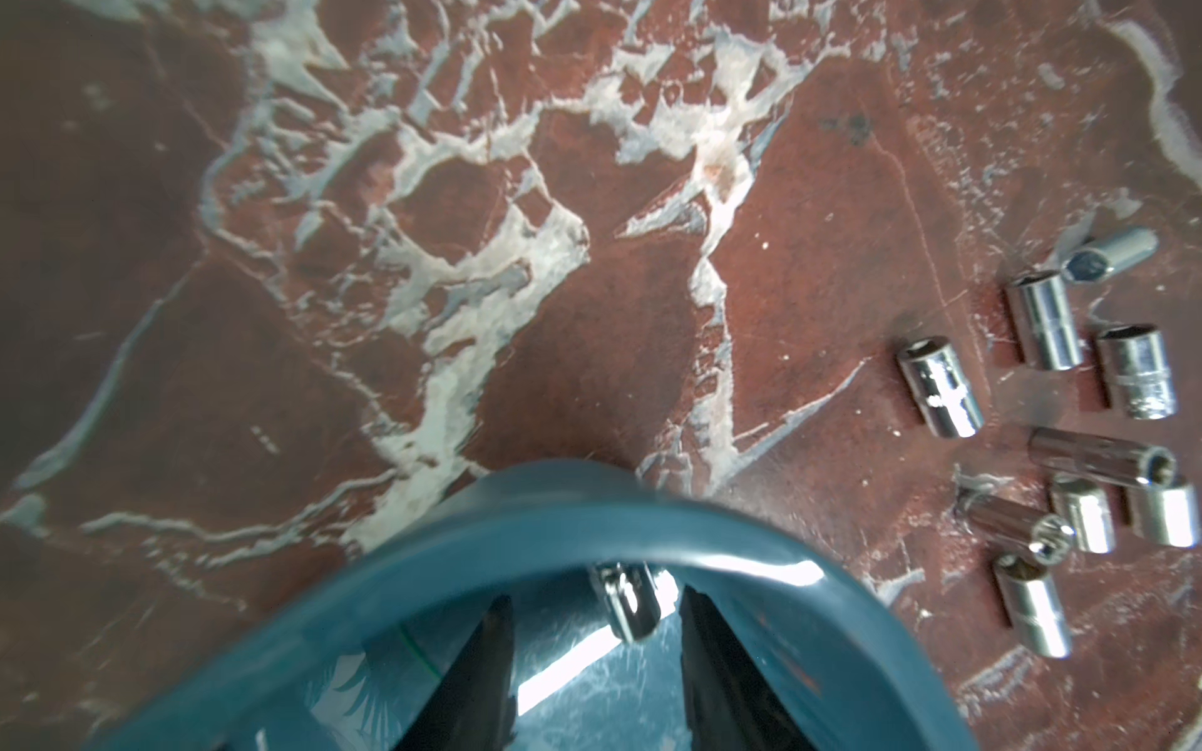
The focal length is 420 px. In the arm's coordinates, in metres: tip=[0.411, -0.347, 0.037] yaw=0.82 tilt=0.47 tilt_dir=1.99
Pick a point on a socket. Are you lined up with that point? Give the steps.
Socket: pixel (627, 602)
Going straight down, the gripper lands at: (596, 599)
Offset right in the picture ≈ 0.006 m
Offset up in the picture ≈ 0.000 m
Picture right, in the arm's axes = (cos(yaw), sin(yaw)) = (cos(0.82), sin(0.82)) = (0.682, 0.731)
Picture up, in the arm's axes = (-sin(yaw), cos(yaw)) = (-0.731, 0.682)
Move = offset right × picture right + offset up × picture up = 0.006 × (0.682, 0.731) + 0.000 × (-0.731, 0.682) = (0.004, 0.004) m
Goal = tip + move = (0.411, -0.347) + (0.004, 0.004) = (0.415, -0.343) m
Length of the move = √(0.004² + 0.004²) = 0.006 m
Lined up (within 0.02 m)? 0.006 < 0.02, so yes
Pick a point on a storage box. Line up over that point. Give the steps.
Storage box: pixel (553, 519)
Going straight down, the gripper lands at: (596, 599)
Offset right in the picture ≈ -0.014 m
Offset up in the picture ≈ 0.039 m
Picture right, in the arm's axes = (cos(yaw), sin(yaw)) = (cos(0.82), sin(0.82)) = (0.682, 0.731)
Picture up, in the arm's axes = (-sin(yaw), cos(yaw)) = (-0.731, 0.682)
Move = offset right × picture right + offset up × picture up = -0.014 × (0.682, 0.731) + 0.039 × (-0.731, 0.682) = (-0.038, 0.016) m
Goal = tip + move = (0.411, -0.347) + (-0.038, 0.016) = (0.373, -0.331) m
Length of the move = √((-0.038)² + 0.016²) = 0.041 m
Lined up to begin with (within 0.02 m)? 0.041 ≥ 0.02, so no
